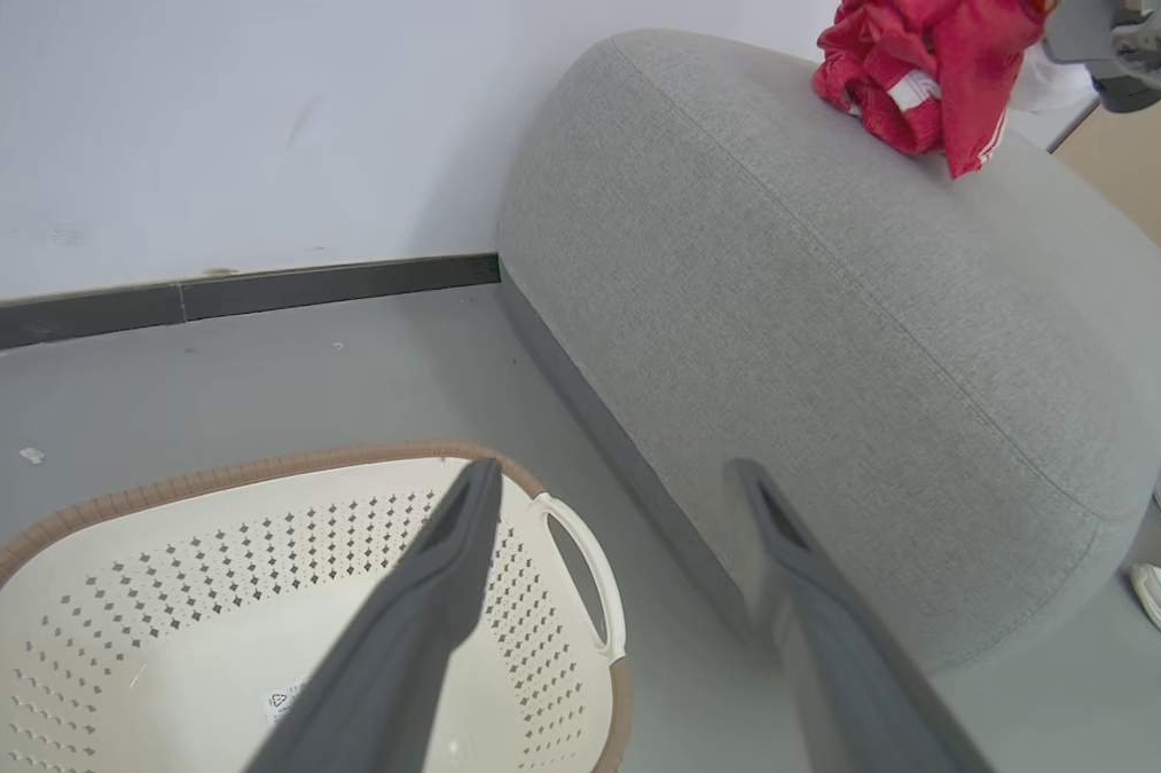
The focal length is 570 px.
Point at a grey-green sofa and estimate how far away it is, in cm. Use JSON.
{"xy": [841, 298], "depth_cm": 34.5}
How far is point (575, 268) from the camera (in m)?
0.476
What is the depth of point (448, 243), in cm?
60.9
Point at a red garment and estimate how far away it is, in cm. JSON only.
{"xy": [923, 69], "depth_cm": 37.8}
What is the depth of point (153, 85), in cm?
35.2
